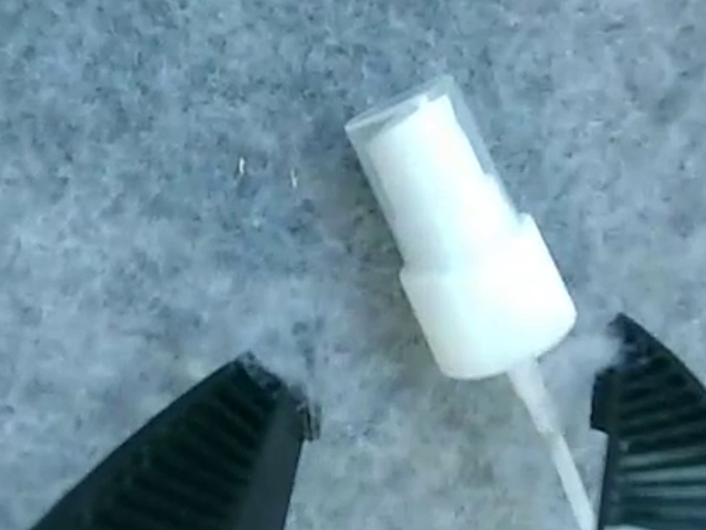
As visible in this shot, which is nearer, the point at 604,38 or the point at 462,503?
the point at 604,38

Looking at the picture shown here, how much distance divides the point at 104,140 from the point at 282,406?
0.052 metres

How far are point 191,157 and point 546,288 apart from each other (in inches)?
2.40

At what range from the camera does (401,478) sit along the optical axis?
5.82 inches

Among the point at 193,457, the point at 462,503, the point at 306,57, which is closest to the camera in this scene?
the point at 193,457

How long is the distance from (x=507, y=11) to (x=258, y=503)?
0.082 meters

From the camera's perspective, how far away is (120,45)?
4.81 inches

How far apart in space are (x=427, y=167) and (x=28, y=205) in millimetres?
69

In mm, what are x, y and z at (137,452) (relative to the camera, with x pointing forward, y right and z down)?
(100, -28, 24)

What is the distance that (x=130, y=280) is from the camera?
135 mm

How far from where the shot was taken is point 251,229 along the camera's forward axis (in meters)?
0.132

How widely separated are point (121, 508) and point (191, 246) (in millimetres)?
52

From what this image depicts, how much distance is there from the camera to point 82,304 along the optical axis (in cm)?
13.7

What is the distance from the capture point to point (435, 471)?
0.147m

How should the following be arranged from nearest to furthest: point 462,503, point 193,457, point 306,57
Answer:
point 193,457, point 306,57, point 462,503

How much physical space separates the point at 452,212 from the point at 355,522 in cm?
6.9

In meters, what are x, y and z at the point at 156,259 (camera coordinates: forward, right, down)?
(0.134, -0.034, -0.001)

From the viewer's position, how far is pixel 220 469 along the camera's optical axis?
10.1 centimetres

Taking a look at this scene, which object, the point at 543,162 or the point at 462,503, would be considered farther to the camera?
the point at 462,503

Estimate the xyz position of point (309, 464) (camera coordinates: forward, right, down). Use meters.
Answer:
(0.147, -0.008, 0.037)

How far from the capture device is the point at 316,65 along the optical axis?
0.123 meters

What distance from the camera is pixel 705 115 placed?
0.409ft

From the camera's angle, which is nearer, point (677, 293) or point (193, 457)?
point (193, 457)
